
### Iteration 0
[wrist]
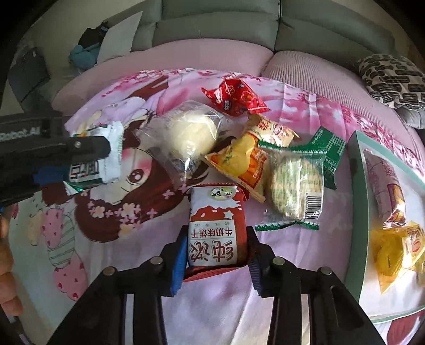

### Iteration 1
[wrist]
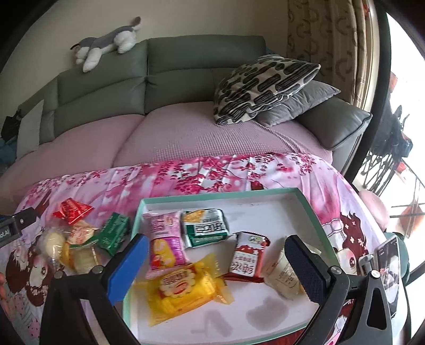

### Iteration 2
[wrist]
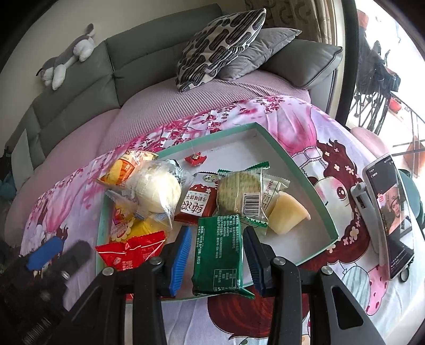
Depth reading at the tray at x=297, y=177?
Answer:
19.8 cm
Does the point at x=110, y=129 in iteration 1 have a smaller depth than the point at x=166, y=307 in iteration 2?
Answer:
No
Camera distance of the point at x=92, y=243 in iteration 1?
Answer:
18.8 cm
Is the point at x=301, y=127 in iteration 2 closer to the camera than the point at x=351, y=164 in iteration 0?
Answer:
No
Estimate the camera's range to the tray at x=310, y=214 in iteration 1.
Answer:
24.9 cm
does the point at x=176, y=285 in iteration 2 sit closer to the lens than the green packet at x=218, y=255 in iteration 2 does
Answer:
Yes
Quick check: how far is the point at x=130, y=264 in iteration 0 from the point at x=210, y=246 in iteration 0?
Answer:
8.4 cm
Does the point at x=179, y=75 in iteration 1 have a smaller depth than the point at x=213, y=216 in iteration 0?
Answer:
No
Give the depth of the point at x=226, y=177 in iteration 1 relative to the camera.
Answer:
34.9 cm
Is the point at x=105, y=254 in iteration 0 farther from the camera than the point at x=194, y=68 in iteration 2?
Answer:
No
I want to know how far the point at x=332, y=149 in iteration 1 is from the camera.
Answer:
49.5 cm
